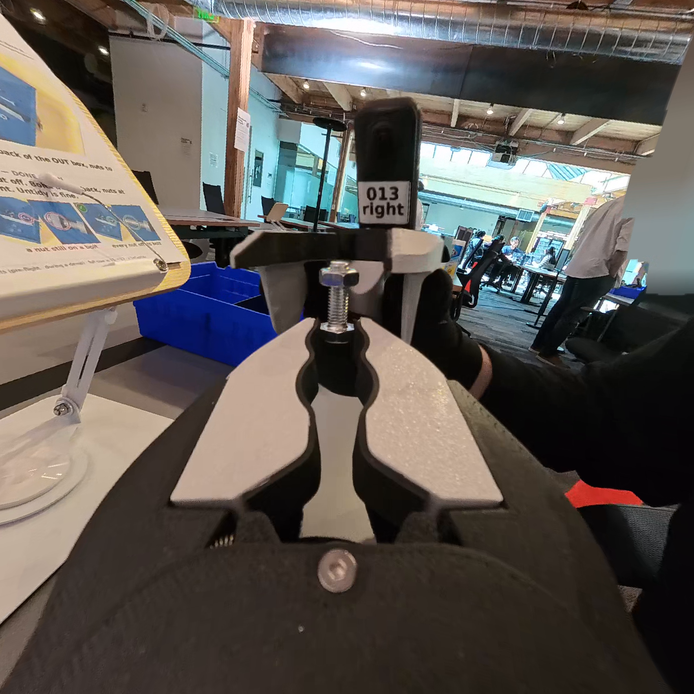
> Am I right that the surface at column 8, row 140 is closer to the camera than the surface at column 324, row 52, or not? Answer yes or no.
yes
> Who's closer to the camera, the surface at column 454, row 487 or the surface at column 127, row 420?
surface at column 454, row 487
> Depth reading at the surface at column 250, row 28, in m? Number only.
3.612
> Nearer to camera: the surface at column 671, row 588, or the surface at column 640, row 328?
surface at column 671, row 588
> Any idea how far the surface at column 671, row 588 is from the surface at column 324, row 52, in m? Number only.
5.036
